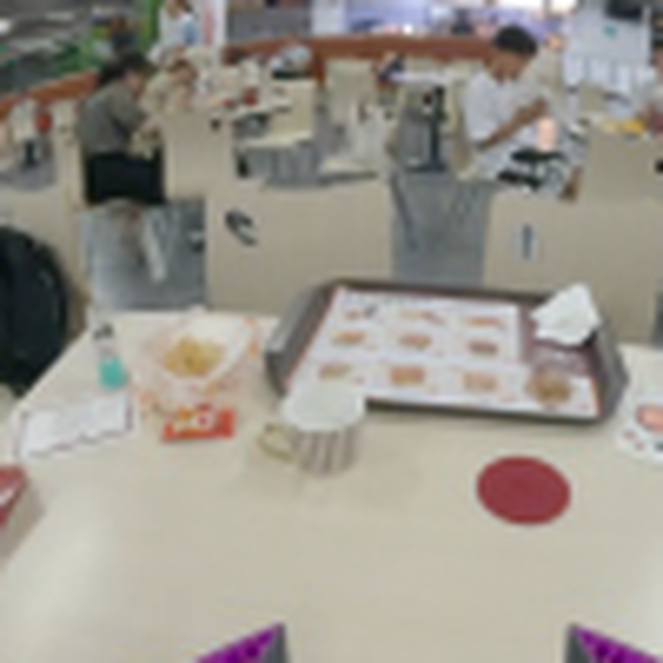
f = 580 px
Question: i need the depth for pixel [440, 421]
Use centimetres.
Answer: 61.5cm

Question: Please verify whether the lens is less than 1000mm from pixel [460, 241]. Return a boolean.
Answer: false

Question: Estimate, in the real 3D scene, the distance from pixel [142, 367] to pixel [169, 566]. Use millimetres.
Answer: 272mm

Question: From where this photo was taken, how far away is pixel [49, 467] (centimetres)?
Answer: 58.5cm

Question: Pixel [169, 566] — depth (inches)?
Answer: 18.2in

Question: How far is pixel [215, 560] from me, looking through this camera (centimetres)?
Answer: 46.7cm

